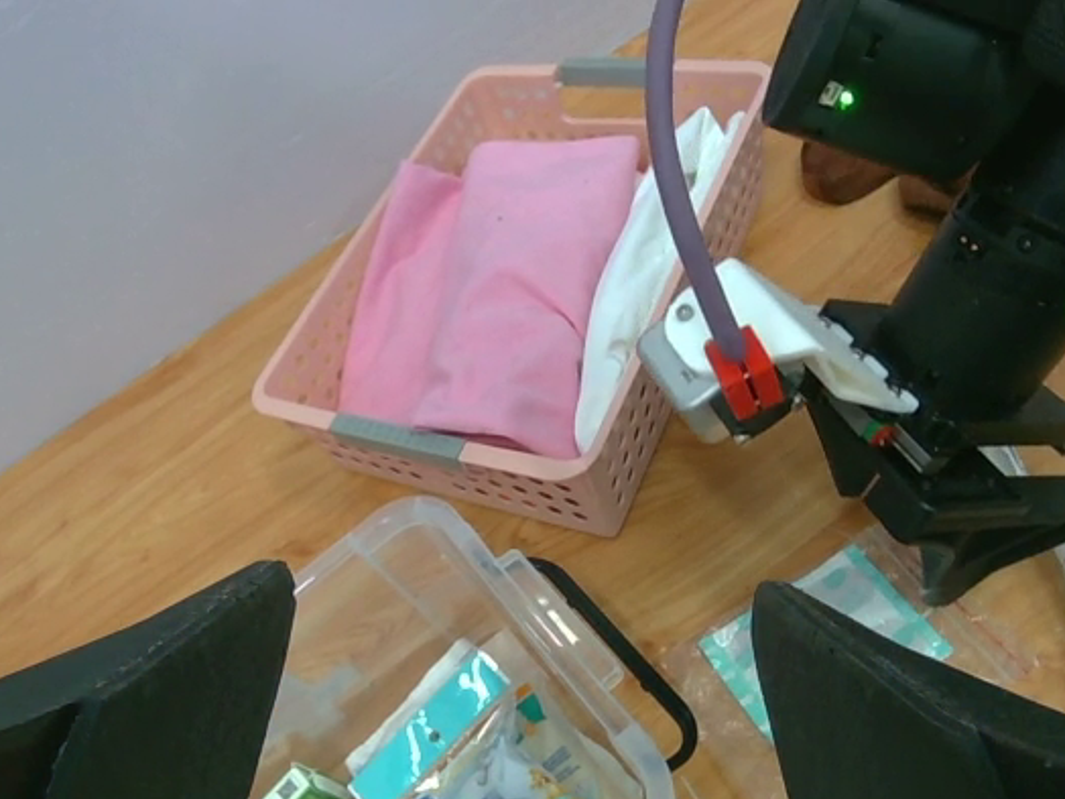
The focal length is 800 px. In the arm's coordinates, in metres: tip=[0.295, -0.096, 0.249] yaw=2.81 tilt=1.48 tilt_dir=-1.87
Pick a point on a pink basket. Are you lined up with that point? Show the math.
Pink basket: pixel (584, 493)
Going straight down, the gripper lands at: (640, 757)
Error right in the picture ≈ -0.030 m
Error up in the picture ≈ 0.139 m
Picture right, in the arm's axes = (cos(yaw), sin(yaw)) = (cos(2.81), sin(2.81)) = (-0.946, 0.326)
Picture up, in the arm's axes = (-sin(yaw), cos(yaw)) = (-0.326, -0.946)
Move = error right * picture right + error up * picture up = -0.030 * (-0.946, 0.326) + 0.139 * (-0.326, -0.946) = (-0.017, -0.141) m
Target = tip + move = (0.295, -0.096) + (-0.017, -0.141) = (0.278, -0.237) m
Distance to move = sqrt((-0.017)^2 + (-0.141)^2) = 0.142 m
Lined up (within 0.02 m)? 0.142 >= 0.02, so no
